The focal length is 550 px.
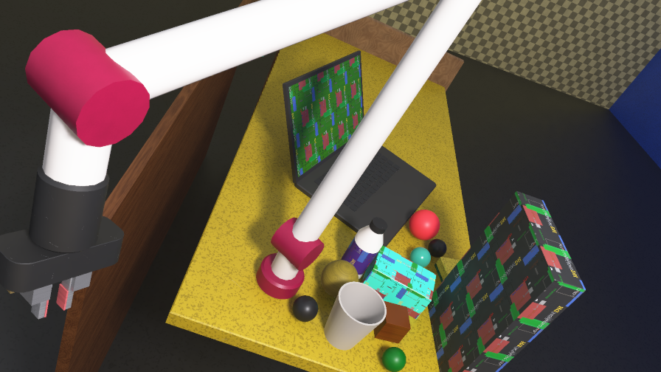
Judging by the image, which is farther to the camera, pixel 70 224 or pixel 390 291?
pixel 390 291

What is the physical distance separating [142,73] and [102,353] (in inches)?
44.80

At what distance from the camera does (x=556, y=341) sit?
7.384ft

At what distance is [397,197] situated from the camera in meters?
1.283

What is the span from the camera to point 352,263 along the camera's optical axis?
40.02 inches

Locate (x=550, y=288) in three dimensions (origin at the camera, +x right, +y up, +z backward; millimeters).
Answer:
(305, -141, -767)

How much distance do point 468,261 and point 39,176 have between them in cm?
73.9

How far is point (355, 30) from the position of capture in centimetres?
184.4

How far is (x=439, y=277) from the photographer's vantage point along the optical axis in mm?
1147

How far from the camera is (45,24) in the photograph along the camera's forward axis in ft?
8.027

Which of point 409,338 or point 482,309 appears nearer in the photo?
point 482,309

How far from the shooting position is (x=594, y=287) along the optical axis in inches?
105.16

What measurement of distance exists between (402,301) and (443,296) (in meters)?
0.078

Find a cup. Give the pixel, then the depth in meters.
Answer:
(359,308), 0.931 meters

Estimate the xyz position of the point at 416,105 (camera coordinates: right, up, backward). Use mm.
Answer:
(268, 252, -1730)

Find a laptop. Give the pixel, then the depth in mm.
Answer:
(325, 132), 1255 mm

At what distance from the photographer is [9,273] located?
1.378 ft

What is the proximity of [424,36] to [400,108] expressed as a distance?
102 mm

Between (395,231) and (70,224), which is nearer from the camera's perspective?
(70,224)

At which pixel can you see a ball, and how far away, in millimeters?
(424, 224), 1174 millimeters
